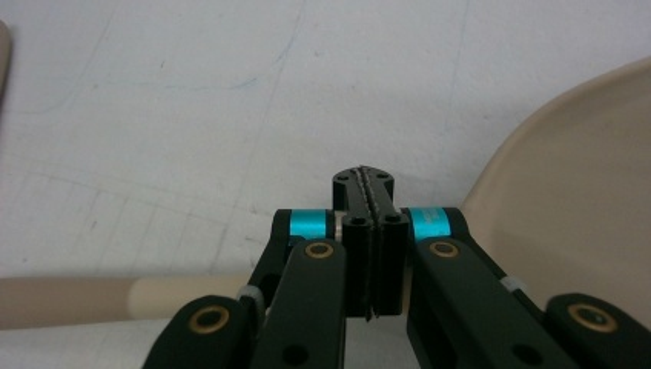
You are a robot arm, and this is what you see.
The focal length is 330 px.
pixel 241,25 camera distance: 16.4 cm
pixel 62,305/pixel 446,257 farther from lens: pixel 62,305
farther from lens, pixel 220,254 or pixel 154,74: pixel 154,74
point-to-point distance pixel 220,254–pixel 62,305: 7.3 cm
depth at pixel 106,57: 19.3 cm
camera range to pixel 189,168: 14.6 cm
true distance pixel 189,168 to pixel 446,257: 11.8 cm
